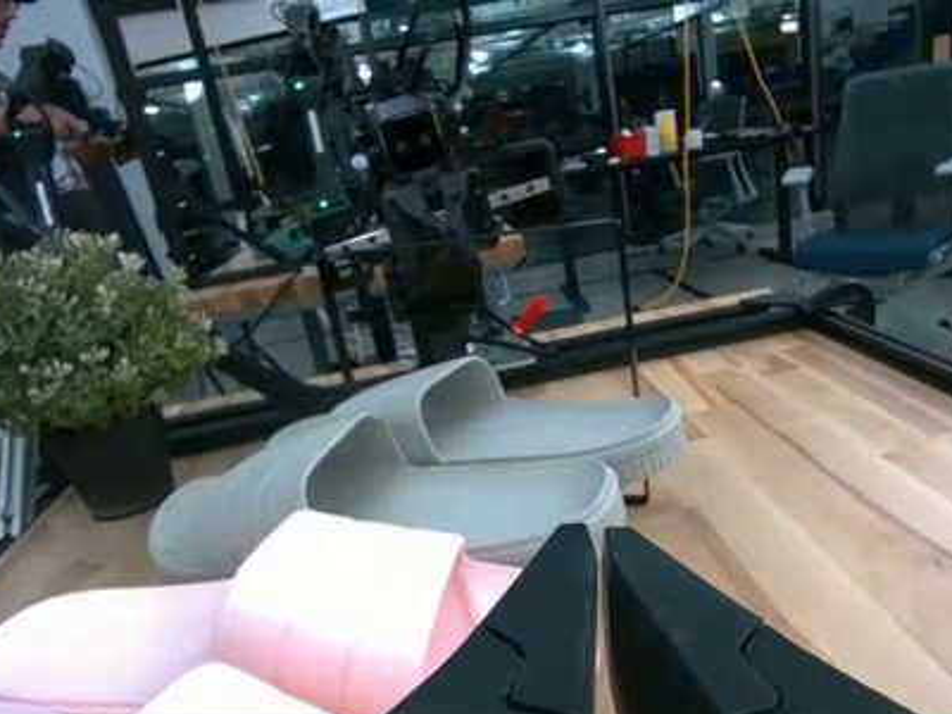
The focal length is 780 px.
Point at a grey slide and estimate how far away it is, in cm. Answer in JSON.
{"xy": [332, 465], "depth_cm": 38.0}
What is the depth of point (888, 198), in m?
3.027
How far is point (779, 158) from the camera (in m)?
4.752
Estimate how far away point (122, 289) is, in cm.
56.1
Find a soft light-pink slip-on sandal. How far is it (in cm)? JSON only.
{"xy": [358, 598], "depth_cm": 25.7}
